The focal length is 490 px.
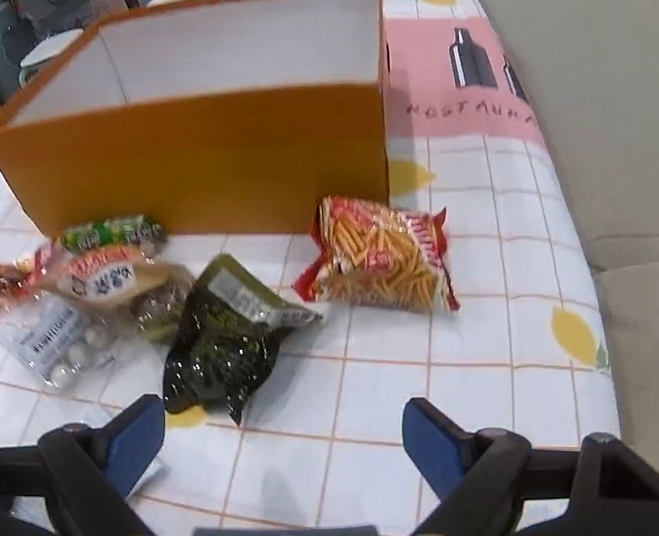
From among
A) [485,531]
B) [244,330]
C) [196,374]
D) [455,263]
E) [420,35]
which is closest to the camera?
[485,531]

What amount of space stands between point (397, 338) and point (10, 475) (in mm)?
235

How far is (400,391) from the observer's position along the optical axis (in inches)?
10.35

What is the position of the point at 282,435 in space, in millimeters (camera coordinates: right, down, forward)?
(-24, 88, 252)

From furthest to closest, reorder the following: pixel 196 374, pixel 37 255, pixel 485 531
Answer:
1. pixel 37 255
2. pixel 196 374
3. pixel 485 531

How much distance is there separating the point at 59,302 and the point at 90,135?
4.55 inches

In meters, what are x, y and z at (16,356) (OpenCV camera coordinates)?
(-0.215, 0.060, 0.292)

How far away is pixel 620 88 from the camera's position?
1.503 feet

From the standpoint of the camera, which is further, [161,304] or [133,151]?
[133,151]

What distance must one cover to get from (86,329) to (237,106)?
0.554 feet

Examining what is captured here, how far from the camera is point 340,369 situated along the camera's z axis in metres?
0.28

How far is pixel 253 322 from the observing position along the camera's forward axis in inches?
11.60

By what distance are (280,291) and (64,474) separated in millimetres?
248

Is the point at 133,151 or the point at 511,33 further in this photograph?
the point at 511,33

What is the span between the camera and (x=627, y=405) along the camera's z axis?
0.820ft

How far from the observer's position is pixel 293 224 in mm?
339

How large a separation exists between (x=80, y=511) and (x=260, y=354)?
0.20 metres

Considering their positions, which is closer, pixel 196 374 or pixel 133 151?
pixel 196 374

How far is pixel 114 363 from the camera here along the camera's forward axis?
0.29m

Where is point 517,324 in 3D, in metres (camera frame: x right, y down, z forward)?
(0.113, 0.033, 0.281)

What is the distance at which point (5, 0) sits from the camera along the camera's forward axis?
1383 millimetres

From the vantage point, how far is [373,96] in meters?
0.26

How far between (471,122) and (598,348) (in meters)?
0.23
